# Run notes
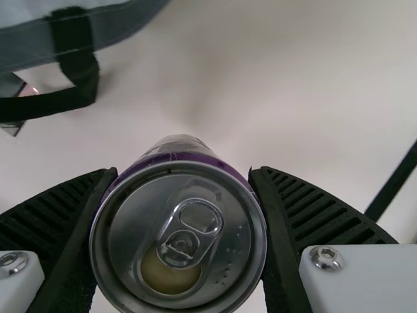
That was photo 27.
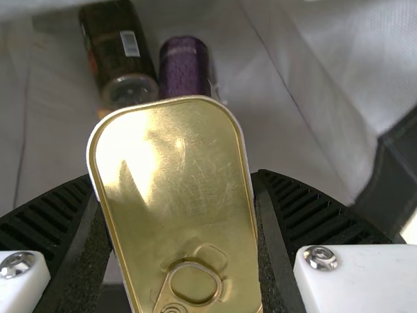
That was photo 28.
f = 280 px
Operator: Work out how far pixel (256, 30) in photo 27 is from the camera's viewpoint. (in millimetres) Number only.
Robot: 315
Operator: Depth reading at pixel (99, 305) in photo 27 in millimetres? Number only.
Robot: 315
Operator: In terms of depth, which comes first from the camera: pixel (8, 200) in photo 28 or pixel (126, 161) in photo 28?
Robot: pixel (126, 161) in photo 28
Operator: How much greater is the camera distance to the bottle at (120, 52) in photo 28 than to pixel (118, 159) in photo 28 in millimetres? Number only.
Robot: 185
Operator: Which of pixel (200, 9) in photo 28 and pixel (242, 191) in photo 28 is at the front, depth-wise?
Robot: pixel (242, 191) in photo 28
